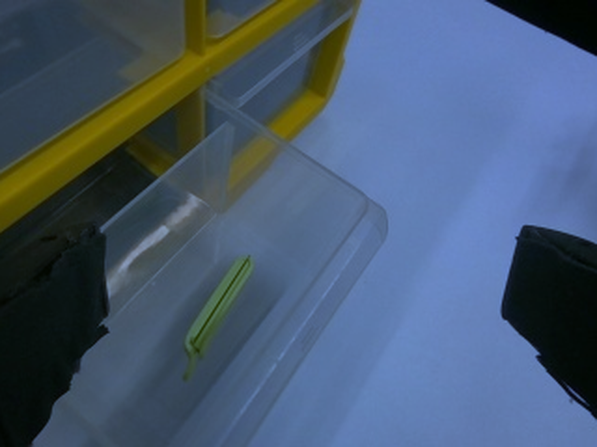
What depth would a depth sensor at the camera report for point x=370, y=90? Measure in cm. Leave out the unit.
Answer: 34.4
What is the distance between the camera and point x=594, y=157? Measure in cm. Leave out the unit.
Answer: 35.7
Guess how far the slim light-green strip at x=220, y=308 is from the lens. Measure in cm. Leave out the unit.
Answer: 19.0
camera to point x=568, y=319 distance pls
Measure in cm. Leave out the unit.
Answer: 7.9
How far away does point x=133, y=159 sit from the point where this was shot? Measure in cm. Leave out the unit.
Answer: 24.0
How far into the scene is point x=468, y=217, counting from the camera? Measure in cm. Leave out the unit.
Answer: 29.8
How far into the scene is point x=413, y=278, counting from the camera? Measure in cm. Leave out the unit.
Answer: 26.3
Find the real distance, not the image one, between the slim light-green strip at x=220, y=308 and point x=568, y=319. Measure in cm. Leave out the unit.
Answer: 14.3
